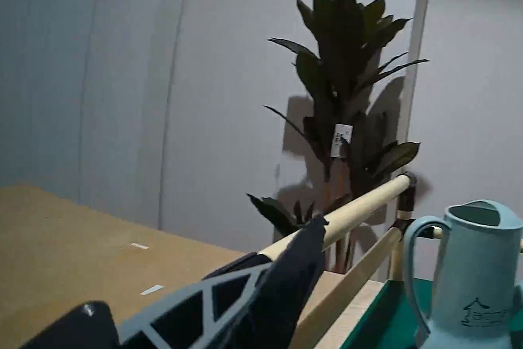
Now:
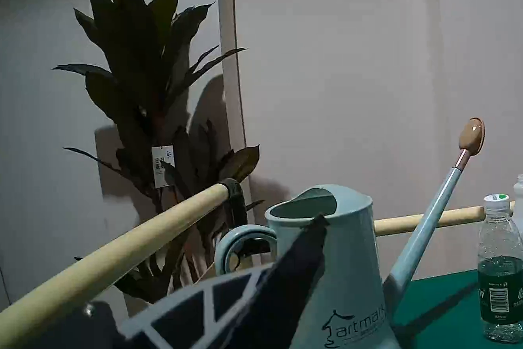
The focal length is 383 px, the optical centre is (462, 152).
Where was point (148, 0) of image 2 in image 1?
[360, 4]
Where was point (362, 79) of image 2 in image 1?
[519, 104]
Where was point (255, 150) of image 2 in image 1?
[416, 146]
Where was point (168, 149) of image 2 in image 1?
[348, 128]
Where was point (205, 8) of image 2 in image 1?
[404, 21]
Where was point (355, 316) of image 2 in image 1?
[490, 307]
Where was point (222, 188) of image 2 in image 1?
[406, 179]
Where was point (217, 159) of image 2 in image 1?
[383, 145]
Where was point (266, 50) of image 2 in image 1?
[443, 62]
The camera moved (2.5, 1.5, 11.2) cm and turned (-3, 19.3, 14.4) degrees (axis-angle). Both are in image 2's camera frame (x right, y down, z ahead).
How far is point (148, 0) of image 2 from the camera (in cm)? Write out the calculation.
Match in image 1: (360, 4)
Lens distortion: too large to triangulate
Depth ≈ 117.5 cm
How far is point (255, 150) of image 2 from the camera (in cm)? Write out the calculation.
Match in image 1: (416, 146)
Lens distortion: too large to triangulate
Depth ≈ 125.5 cm
